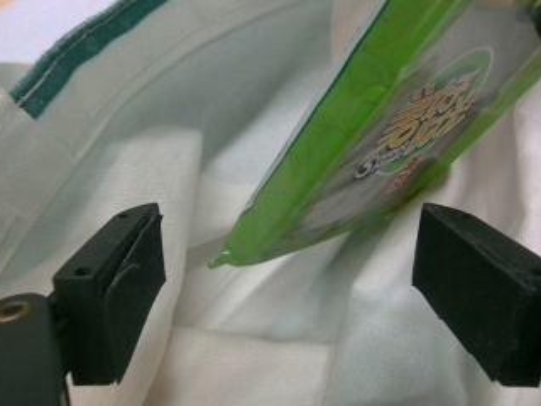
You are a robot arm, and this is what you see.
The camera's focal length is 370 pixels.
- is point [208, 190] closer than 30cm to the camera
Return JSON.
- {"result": true}
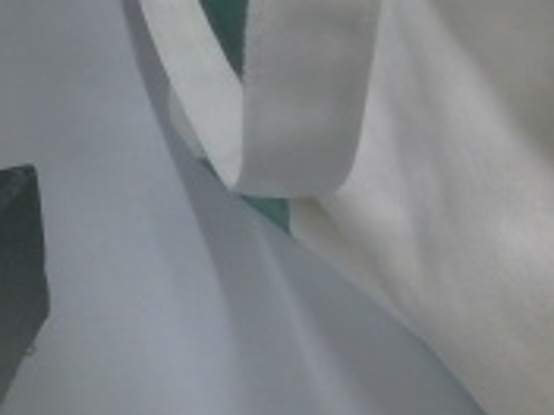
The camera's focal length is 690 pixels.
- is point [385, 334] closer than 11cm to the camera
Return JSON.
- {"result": false}
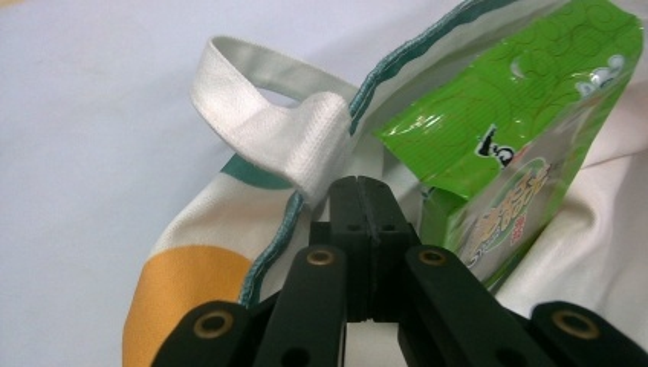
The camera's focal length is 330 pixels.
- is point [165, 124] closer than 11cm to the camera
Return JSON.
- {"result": false}
